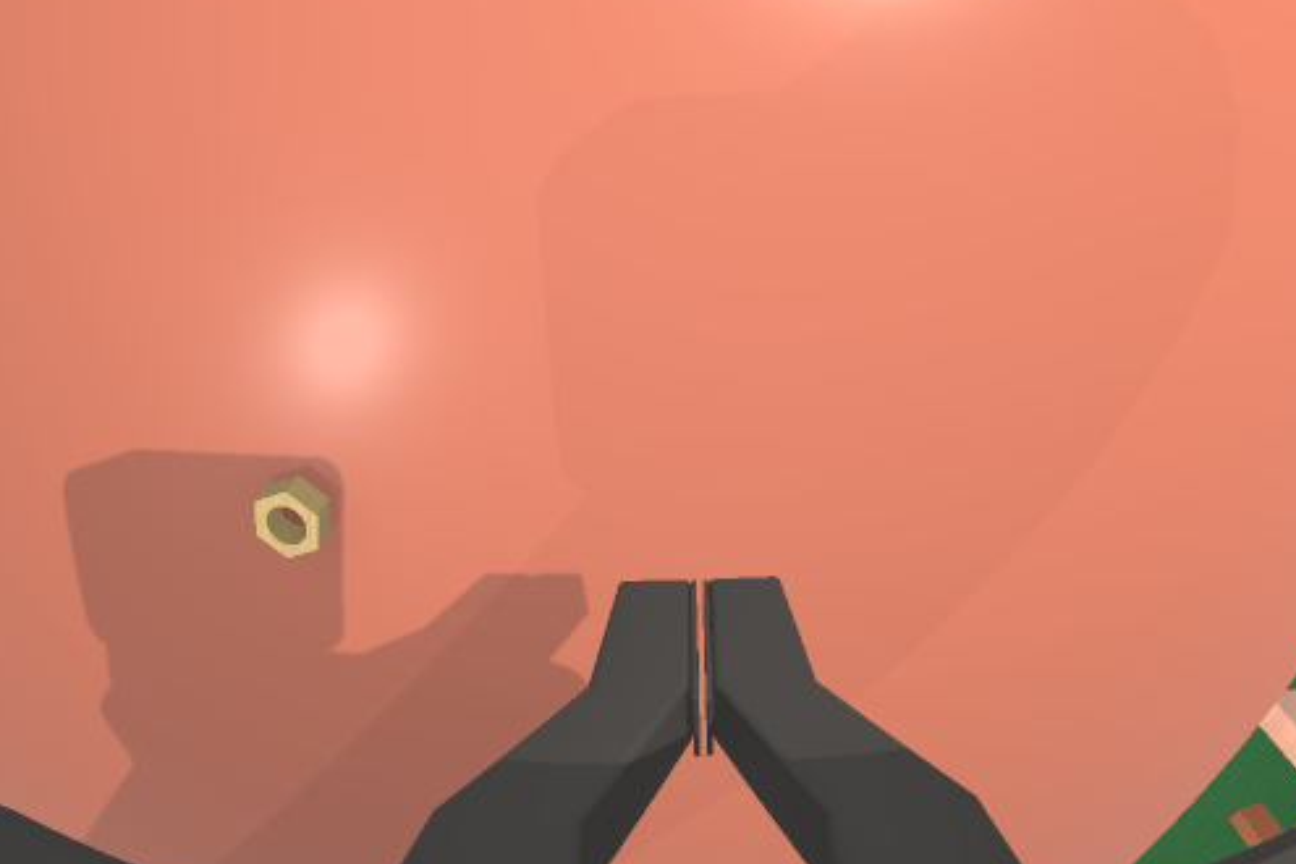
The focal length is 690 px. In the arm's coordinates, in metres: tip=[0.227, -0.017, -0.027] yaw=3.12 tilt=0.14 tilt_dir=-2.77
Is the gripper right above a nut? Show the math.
Nut: at (281, 524)
Going straight down, the gripper lands at: (662, 448)
Gap right in the image ≈ -0.074 m
Gap up in the image ≈ -0.009 m
Image right, in the arm's axes = (cos(yaw), sin(yaw)) = (cos(3.12), sin(3.12)) = (-1.000, 0.022)
Image up, in the arm's axes = (-sin(yaw), cos(yaw)) = (-0.022, -1.000)
Move = gap right × image right + gap up × image up = -0.074 × (-1.000, 0.022) + (-0.009) × (-0.022, -1.000) = (0.074, 0.007) m
Goal = tip + move = (0.227, -0.017) + (0.074, 0.007) = (0.301, -0.010) m
Distance to move = √(0.074² + 0.007²) = 0.074 m
Lined up (within 0.02 m)? 0.074 ≥ 0.02, so no
